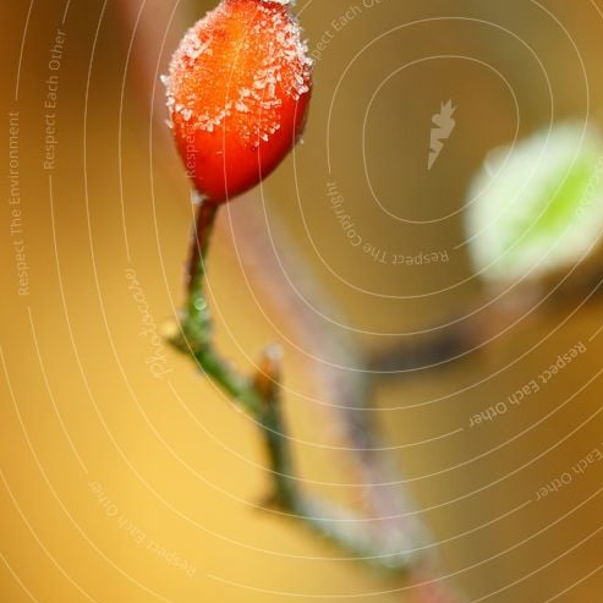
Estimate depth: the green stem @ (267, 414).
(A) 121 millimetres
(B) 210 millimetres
A
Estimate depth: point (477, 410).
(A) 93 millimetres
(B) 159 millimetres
B
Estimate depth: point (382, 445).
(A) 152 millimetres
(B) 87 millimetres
A
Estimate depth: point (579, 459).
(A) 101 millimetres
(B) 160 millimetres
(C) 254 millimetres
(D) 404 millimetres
B
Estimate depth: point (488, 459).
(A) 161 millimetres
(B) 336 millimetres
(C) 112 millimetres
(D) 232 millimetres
A
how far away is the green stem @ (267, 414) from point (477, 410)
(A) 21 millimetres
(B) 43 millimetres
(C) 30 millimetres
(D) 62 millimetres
B
